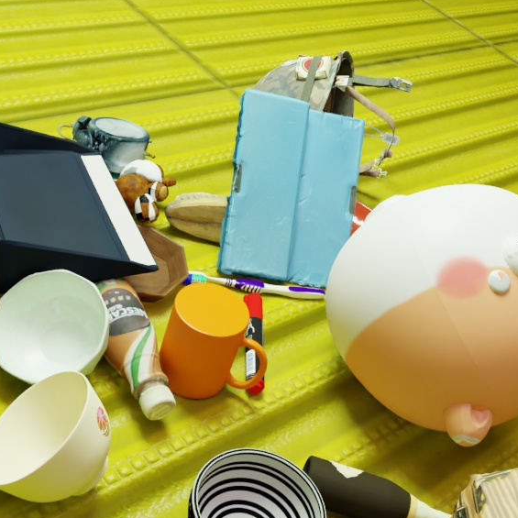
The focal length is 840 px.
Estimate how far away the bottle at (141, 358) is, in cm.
86.3
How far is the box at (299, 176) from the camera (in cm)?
105.8
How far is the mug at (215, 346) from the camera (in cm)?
87.1
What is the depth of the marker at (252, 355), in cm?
95.0
